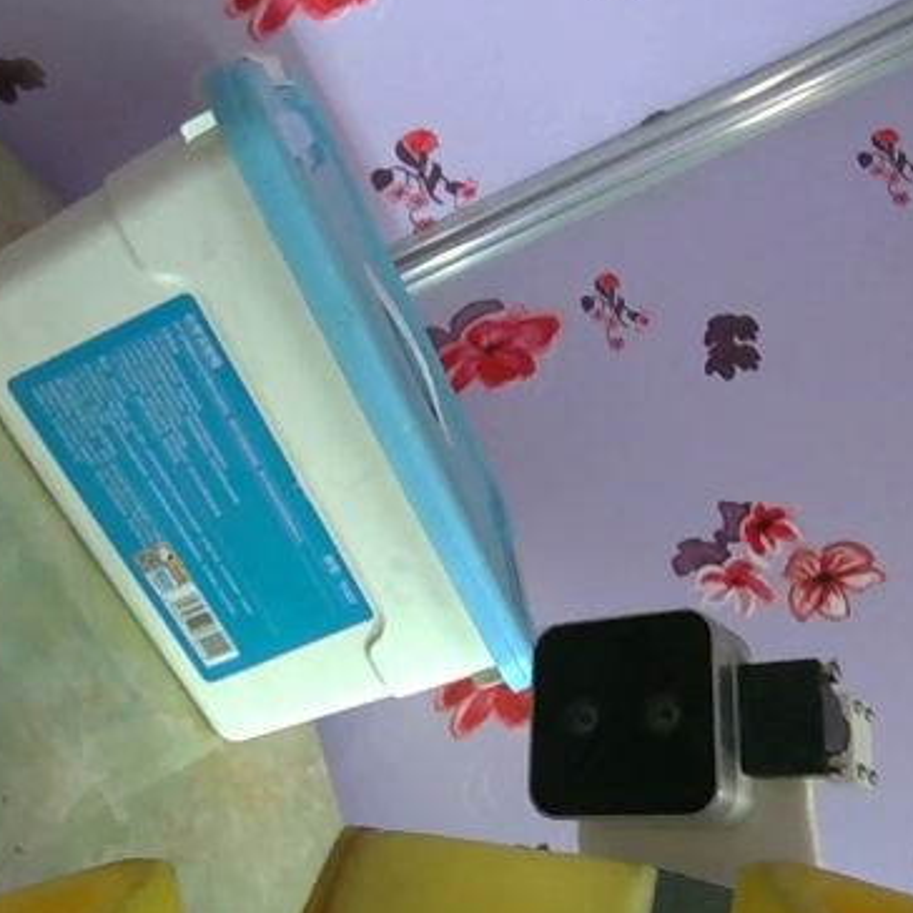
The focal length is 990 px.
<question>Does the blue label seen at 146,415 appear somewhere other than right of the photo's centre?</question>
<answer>Yes.</answer>
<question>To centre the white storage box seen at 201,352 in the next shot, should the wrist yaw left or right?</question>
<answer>Left.</answer>
